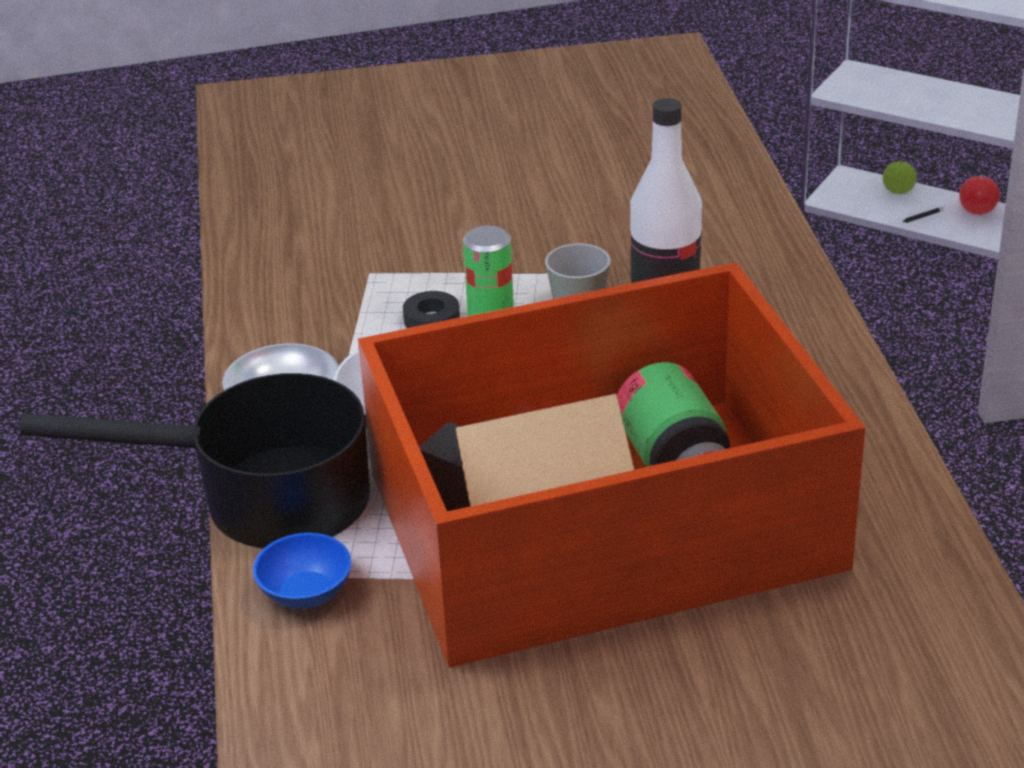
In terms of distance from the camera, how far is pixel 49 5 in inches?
173.26

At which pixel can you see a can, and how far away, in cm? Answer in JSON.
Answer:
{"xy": [488, 270], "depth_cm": 201.0}

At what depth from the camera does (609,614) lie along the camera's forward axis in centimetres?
168.4

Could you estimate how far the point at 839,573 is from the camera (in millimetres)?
1743

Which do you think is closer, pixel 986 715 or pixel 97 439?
pixel 986 715

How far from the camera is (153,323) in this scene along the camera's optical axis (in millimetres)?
3578

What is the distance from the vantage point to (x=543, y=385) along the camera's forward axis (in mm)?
1882

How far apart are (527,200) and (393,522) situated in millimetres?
661

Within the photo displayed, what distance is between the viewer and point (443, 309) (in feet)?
6.920

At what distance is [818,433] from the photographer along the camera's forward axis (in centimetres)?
164.3

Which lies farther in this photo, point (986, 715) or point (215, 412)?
point (215, 412)

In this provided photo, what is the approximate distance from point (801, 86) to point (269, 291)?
238.5 cm

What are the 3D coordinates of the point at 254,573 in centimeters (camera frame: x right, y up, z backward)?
(-24.3, -17.9, -172.6)

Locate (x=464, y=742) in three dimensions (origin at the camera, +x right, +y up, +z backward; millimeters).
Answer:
(-41, -310, -1586)

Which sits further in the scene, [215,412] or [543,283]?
[543,283]

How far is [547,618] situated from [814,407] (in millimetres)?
322

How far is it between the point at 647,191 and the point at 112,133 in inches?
101.21

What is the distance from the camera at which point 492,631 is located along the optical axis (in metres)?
1.652

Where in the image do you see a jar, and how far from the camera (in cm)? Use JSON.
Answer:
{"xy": [667, 413], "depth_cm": 181.3}
